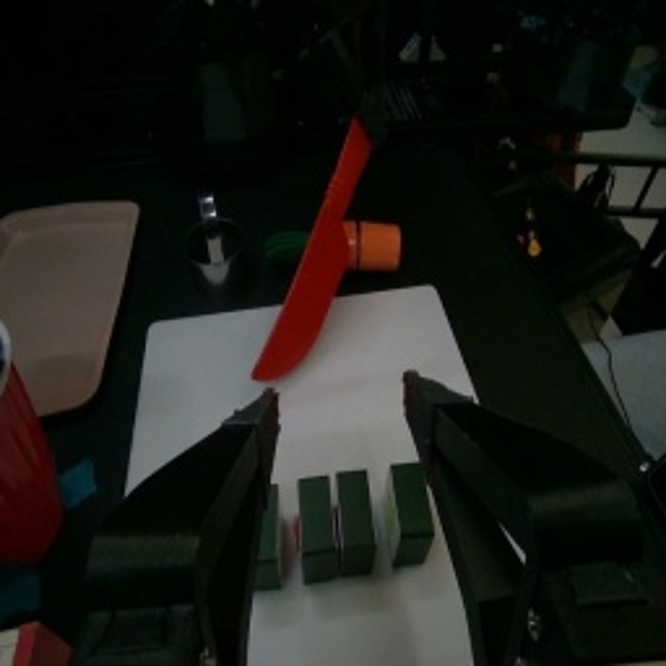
Input: how wide would u say the dark green block located at (357, 537) is
Answer in centimeters. Round it. Digits only.
Output: 2
Input: Please tell me the depth of the dark green block located at (357, 537) as seen from the camera. Answer in centimeters. Round it. Digits only.
Output: 23
Input: Find the real distance, not the image one, between the white cutting board located at (342, 407) and the blade located at (323, 264). Answer in centimeters. Round it. Digits only.
Output: 9
